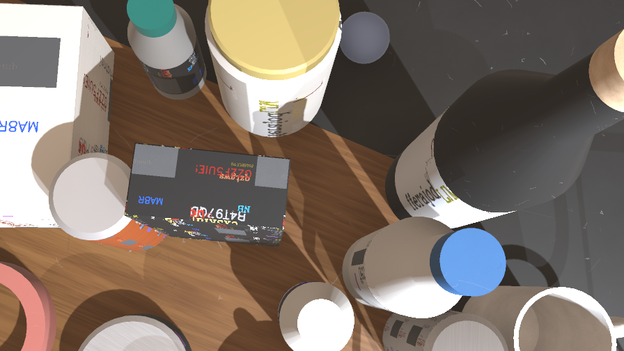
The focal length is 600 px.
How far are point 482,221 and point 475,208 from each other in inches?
6.37

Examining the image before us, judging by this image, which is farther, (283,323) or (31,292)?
(31,292)

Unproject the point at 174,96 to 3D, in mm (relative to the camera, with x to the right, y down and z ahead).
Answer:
(-114, -65, 495)

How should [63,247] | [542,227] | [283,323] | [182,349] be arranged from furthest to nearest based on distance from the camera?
[542,227]
[63,247]
[182,349]
[283,323]

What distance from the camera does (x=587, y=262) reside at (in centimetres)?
50.6

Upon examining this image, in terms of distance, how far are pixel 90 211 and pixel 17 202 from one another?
0.247 feet

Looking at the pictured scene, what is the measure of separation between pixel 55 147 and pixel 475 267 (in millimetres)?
286

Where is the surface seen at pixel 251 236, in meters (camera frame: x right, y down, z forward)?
(-0.040, 0.040, 0.394)

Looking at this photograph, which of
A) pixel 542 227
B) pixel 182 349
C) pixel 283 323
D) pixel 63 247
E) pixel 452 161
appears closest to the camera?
pixel 452 161

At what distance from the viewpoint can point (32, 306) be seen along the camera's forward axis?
0.444 m

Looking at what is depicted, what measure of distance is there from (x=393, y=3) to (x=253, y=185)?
279 millimetres

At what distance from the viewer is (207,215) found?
12.81 inches

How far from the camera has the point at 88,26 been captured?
17.04 inches

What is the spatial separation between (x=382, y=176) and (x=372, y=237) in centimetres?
12.7

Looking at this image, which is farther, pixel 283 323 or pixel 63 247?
pixel 63 247

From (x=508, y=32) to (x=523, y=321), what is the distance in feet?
0.830

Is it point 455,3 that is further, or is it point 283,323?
point 455,3

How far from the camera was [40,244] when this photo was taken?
476 mm

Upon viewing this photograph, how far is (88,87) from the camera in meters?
0.436

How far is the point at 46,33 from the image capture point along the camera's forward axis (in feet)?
1.357

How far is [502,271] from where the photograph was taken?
26.5cm

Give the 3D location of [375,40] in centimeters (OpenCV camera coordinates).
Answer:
(5.1, -10.9, 48.5)

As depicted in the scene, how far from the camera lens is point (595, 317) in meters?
0.400
